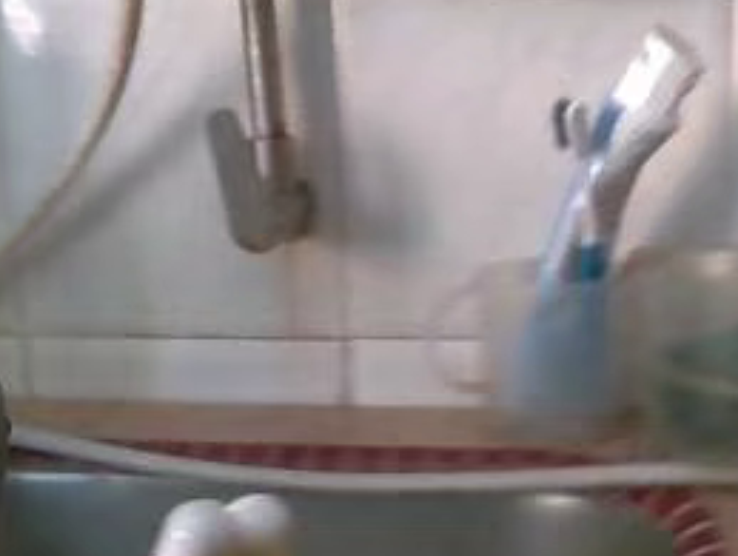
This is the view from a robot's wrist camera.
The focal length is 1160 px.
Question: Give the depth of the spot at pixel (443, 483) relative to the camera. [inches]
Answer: 20.5in.

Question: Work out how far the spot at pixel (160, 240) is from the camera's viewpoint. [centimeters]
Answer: 62.4cm.

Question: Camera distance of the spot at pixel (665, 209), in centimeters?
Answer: 57.0cm.

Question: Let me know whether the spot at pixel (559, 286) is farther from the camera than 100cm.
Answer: No.

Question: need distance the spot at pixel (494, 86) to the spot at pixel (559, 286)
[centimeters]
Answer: 11.4cm.

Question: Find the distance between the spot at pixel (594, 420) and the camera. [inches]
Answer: 21.2in.

